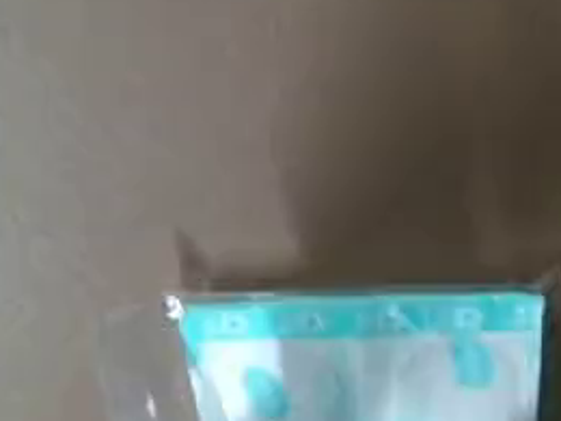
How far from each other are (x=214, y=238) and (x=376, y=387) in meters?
0.041

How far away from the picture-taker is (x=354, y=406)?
15.8 centimetres

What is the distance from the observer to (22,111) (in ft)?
0.478

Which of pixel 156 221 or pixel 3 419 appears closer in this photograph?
pixel 156 221

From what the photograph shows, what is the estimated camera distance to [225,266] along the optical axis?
15.4 centimetres

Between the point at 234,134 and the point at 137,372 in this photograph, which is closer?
the point at 234,134

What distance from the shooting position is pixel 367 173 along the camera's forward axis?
14.3cm

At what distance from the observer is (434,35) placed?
0.432 ft

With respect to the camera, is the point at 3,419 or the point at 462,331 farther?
the point at 3,419

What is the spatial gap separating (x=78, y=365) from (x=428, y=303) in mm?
68

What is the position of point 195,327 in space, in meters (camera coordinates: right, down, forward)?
(-0.015, 0.021, 0.156)

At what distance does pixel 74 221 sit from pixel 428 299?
0.064 meters

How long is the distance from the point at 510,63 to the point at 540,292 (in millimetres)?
43

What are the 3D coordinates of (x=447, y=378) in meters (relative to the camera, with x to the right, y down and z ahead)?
(0.031, 0.032, 0.154)

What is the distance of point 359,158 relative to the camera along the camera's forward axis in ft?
0.467

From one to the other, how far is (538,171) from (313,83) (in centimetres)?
4.1

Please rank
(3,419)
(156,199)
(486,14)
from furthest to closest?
(3,419), (156,199), (486,14)

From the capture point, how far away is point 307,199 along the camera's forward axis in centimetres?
14.6

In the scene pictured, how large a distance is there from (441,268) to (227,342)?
0.136 feet

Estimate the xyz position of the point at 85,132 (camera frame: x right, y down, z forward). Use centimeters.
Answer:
(-3.2, -1.3, 14.6)

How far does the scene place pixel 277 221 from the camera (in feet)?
0.488

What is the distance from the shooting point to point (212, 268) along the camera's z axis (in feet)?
0.507

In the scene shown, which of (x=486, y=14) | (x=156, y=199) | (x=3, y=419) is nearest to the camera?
(x=486, y=14)
